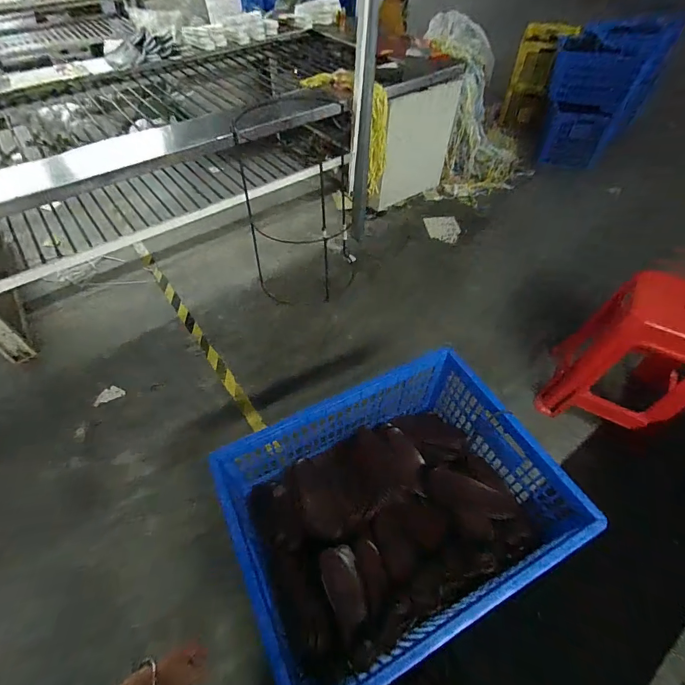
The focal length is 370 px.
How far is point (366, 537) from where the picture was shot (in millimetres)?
1113

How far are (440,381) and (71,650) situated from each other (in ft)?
5.134

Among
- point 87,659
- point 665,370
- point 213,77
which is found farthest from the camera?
point 213,77

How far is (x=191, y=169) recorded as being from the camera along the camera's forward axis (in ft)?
6.634

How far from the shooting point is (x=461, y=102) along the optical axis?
238.8 centimetres

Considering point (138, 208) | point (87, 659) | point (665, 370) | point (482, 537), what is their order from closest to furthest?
point (482, 537) → point (87, 659) → point (665, 370) → point (138, 208)

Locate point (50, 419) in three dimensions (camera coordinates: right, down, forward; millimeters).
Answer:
(-1463, 387, 1795)

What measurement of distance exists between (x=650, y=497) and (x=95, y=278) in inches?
111.10

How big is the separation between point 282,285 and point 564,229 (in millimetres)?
1485

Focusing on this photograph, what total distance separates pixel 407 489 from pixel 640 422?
917mm

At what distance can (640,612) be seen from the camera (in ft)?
3.700

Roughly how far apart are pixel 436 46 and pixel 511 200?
101.7 centimetres

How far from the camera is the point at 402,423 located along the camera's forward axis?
4.349 ft

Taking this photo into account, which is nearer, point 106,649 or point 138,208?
point 106,649

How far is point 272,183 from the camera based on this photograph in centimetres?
213.6

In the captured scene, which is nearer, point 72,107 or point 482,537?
point 482,537

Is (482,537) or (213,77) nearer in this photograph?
(482,537)

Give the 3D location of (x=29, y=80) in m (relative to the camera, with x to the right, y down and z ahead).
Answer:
(-1.682, -1.401, 1.955)

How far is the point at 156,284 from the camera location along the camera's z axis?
6.830ft

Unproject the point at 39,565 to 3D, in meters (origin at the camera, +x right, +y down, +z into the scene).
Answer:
(-1.079, 0.796, 1.261)

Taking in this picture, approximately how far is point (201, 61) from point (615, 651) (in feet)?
10.797

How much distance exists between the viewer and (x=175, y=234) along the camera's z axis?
2.128m

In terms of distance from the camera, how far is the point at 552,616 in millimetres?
1164
